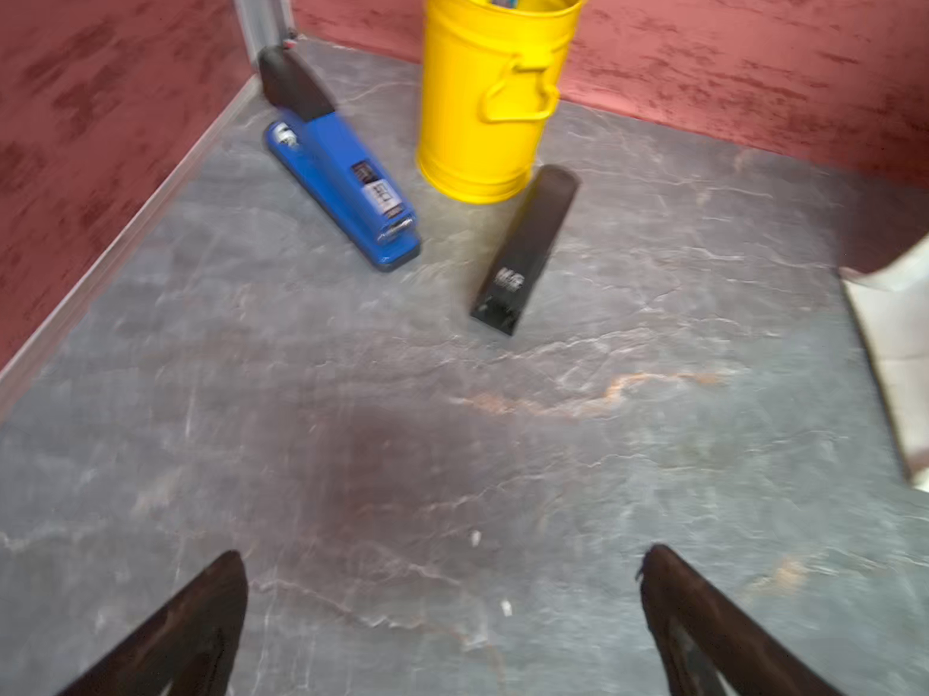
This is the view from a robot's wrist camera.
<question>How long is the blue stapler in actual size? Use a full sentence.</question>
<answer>In real life, the blue stapler is about 14.6cm long.</answer>
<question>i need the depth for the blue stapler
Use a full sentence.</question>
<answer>The distance from the camera to the blue stapler comes out to 24.5cm.</answer>
